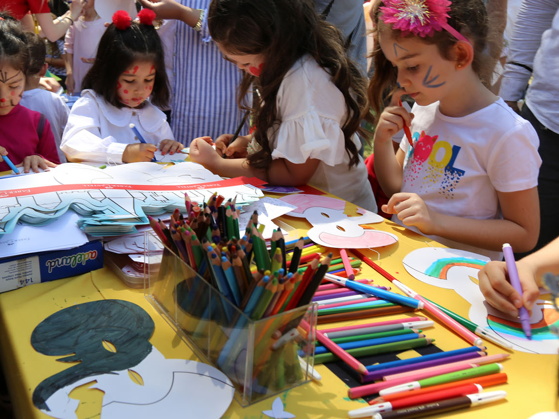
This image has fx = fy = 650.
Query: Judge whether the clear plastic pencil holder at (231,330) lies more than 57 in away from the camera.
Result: No
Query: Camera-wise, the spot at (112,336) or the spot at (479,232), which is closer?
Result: spot at (112,336)
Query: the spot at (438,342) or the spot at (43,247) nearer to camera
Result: spot at (438,342)
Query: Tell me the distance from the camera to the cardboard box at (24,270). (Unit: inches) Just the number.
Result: 29.5
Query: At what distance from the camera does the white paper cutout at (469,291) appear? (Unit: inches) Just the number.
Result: 29.6
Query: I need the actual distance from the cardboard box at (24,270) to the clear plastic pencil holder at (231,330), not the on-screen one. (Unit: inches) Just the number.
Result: 11.0
